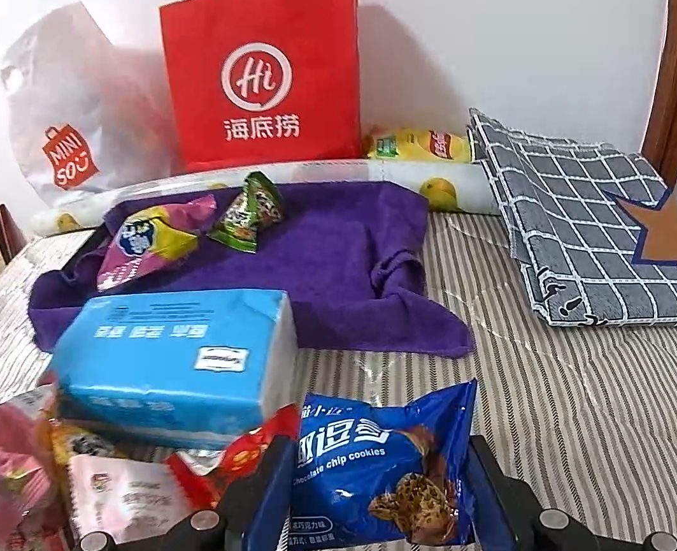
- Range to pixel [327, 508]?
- 0.09 m
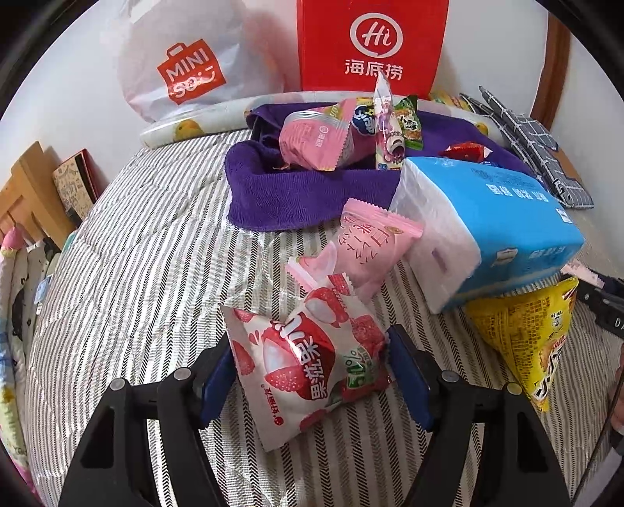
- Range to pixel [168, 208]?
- 0.19 m
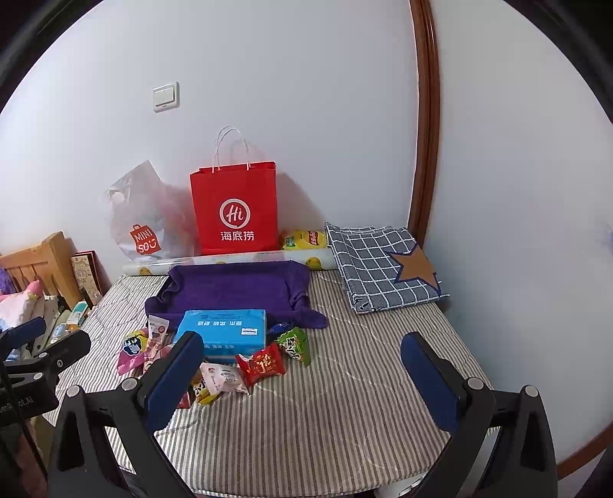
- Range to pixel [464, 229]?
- 0.52 m
